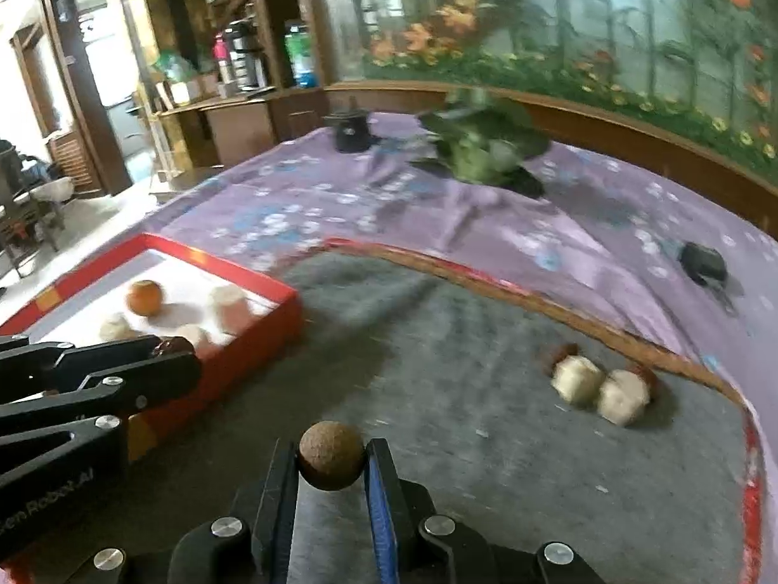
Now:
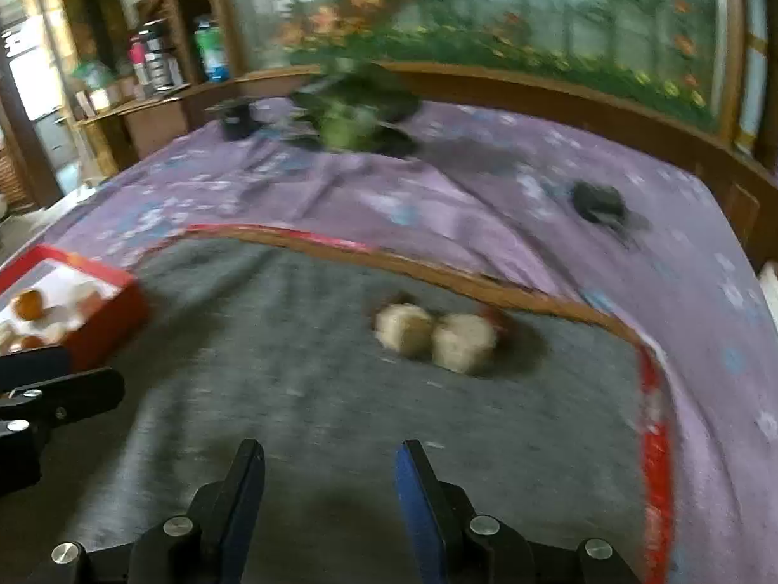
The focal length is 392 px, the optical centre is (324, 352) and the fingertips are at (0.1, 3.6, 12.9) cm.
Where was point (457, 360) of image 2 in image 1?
[620, 413]
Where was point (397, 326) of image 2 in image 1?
[573, 377]
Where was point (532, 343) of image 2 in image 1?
[668, 400]
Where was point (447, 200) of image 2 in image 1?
[584, 249]
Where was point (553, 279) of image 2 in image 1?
[678, 339]
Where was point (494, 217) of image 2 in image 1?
[628, 272]
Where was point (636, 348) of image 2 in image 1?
[742, 410]
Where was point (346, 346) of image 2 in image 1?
[522, 389]
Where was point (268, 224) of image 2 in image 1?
[420, 250]
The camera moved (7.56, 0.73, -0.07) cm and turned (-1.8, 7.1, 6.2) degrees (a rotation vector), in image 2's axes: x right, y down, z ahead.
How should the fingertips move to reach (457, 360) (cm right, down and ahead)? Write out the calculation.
Same point in image 1: (620, 413)
Lens distortion: too large to triangulate
Depth ~ 18.9 cm
Right of the camera ~ 6.7 cm
Down from the camera ~ 0.4 cm
From the fingertips = (right, down, depth) - fingertips = (6.7, 0.4, 18.9) - (0.1, 3.6, 12.9) = (6.6, -3.2, 6.0) cm
Would the fingertips close on that exact spot? no
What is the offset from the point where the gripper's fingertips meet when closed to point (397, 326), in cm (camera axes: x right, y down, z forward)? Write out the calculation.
Same point in image 1: (573, 377)
Lens distortion: too large to triangulate
Depth ~ 19.5 cm
Right of the camera = (x - centre x) * depth / focal length = (397 - 324) * 19.5 / 392 = 3.6 cm
Down from the camera = (y - centre y) * depth / focal length = (326 - 352) * 19.5 / 392 = -1.3 cm
From the fingertips = (right, down, depth) - fingertips = (3.6, -1.3, 19.5) - (0.1, 3.6, 12.9) = (3.5, -4.9, 6.6) cm
Would the fingertips close on that exact spot? no
